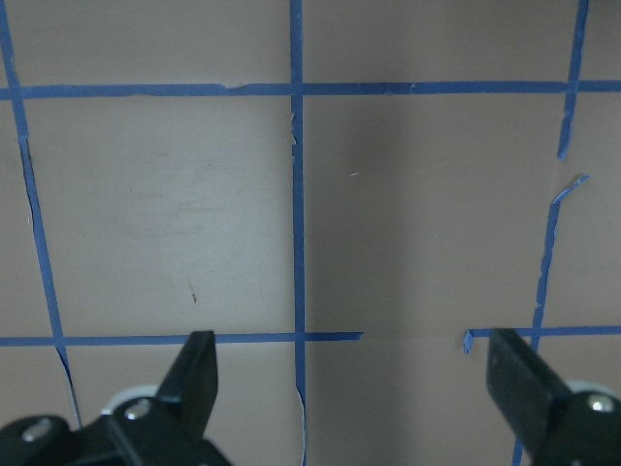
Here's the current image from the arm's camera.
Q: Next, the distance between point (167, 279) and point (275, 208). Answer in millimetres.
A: Best guess: 124 mm.
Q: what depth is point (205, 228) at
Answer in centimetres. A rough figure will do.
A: Approximately 42 cm.
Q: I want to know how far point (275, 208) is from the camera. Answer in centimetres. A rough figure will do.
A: About 41 cm.
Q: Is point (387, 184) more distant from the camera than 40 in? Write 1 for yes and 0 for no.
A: 0
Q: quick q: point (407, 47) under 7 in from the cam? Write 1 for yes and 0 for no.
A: 0
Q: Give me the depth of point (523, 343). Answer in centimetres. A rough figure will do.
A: Approximately 13 cm.
